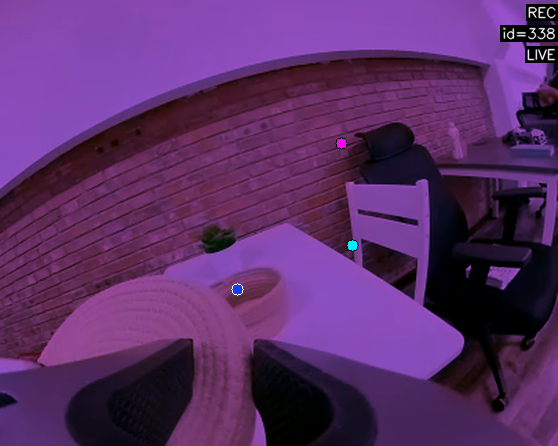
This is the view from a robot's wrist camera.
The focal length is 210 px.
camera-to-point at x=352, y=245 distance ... 118.9 centimeters
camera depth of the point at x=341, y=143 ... 108.0 centimeters
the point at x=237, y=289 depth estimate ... 42.9 centimeters
